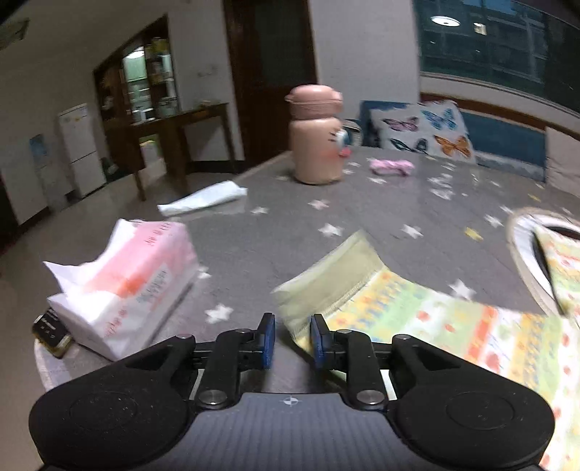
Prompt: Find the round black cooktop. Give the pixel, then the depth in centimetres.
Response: not in frame

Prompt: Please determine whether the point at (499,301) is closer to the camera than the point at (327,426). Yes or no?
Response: no

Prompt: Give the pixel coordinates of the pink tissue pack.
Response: (123,279)

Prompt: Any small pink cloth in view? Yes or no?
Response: yes

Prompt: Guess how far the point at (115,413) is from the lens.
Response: ~4.4 cm

